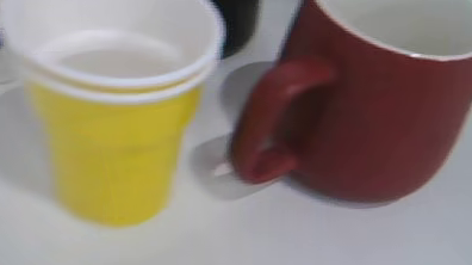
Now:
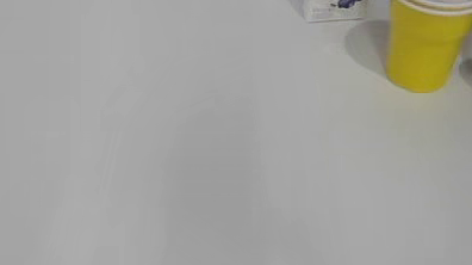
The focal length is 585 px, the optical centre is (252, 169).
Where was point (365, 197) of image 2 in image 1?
out of view
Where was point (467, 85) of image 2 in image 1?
[205, 193]
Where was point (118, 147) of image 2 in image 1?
out of view
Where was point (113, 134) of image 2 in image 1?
out of view
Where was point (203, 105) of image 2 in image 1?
out of view
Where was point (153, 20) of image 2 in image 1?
out of view
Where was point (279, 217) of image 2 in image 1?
out of view
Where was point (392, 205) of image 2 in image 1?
out of view
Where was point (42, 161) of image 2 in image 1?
out of view
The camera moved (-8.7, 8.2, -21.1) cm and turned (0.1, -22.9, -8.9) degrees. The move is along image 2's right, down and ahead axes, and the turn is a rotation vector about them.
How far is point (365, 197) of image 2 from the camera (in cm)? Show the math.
In image 1: out of view, so can't triangulate
Estimated depth ≈ 37.7 cm
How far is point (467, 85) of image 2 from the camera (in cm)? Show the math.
In image 1: (205, 193)
Lens distortion: small
With the camera's turn undone = (205, 193) rotated by (-0.1, 22.9, 8.9) degrees = (441, 206)
Shift in y = 206 - 85 = 121 px
Pixels from centre = 206 - 169 = 37 px
Depth = (focal length × move down - pixels from centre × move ahead) / shift = (585 × 8.2 - 37 × (-21.1)) / 121 = (4797 - (-780.7)) / 121 = 5577.7 / 121 = 46.1 cm
